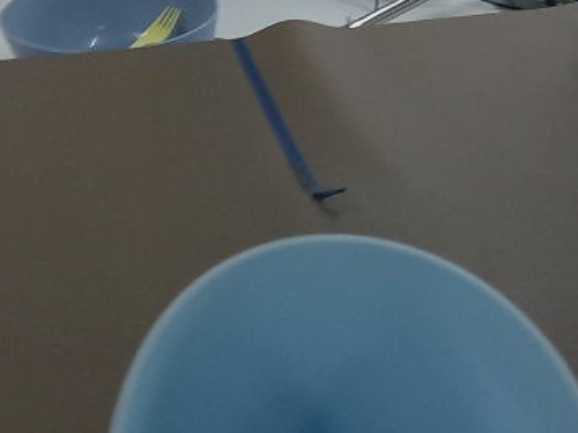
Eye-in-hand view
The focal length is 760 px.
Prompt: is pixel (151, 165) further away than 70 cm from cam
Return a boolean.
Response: false

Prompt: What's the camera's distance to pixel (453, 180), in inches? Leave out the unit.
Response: 17.5

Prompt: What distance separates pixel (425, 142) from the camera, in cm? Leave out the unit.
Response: 47.8

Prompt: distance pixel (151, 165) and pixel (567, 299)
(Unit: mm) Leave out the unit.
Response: 244

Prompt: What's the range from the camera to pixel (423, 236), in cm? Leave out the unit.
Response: 40.3

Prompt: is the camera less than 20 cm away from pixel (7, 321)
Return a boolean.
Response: false

